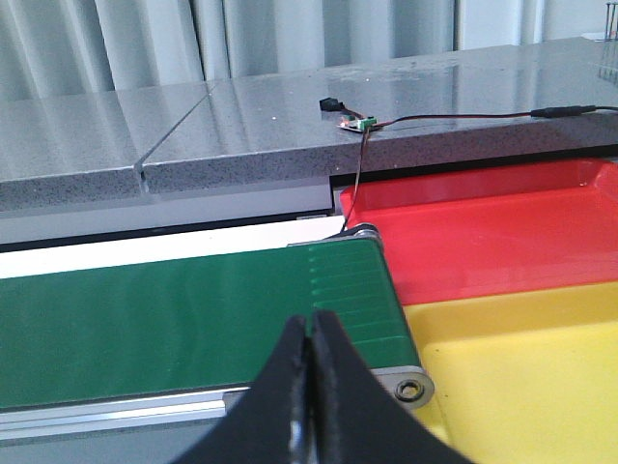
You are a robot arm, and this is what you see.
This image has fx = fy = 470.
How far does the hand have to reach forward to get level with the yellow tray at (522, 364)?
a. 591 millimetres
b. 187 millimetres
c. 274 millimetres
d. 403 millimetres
b.
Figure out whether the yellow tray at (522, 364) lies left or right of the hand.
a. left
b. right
b.
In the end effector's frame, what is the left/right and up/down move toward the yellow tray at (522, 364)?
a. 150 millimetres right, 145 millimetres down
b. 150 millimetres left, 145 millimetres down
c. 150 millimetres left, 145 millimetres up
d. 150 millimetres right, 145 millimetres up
a.
